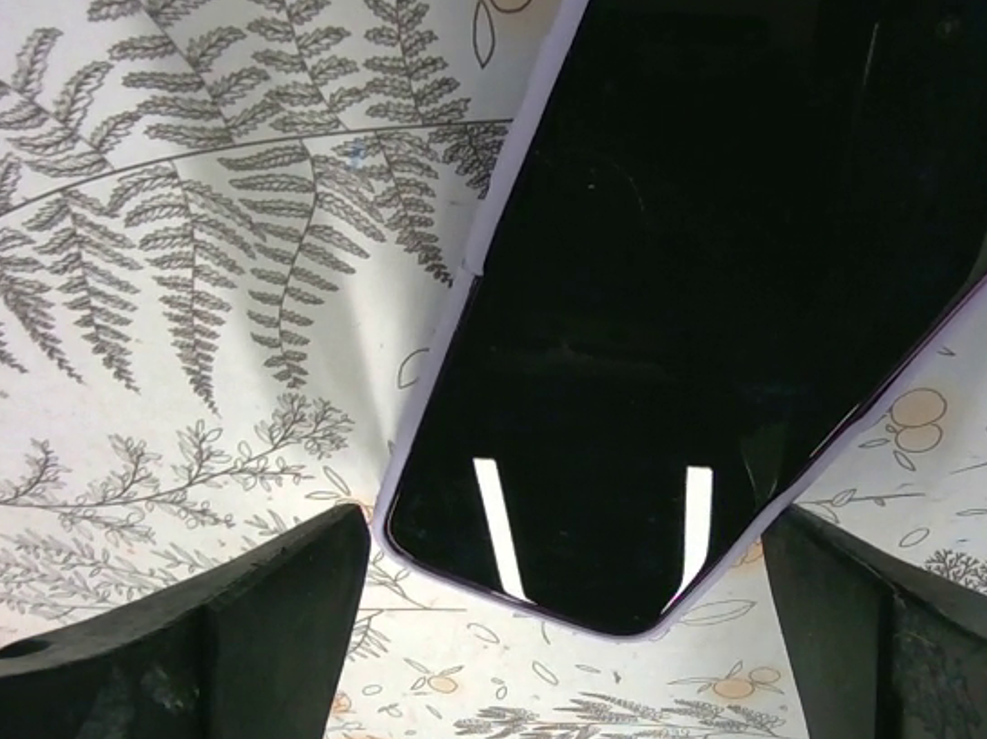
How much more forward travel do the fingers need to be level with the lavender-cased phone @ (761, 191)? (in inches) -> 0.5 in
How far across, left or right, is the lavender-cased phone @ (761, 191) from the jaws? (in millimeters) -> Right: 30 mm
